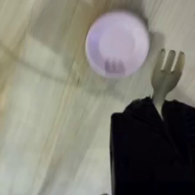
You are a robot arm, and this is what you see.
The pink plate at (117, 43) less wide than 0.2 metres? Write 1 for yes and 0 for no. 1
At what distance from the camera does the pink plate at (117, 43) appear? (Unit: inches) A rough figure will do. 11 inches
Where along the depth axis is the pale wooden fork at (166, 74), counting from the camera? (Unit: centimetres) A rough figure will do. 20 centimetres
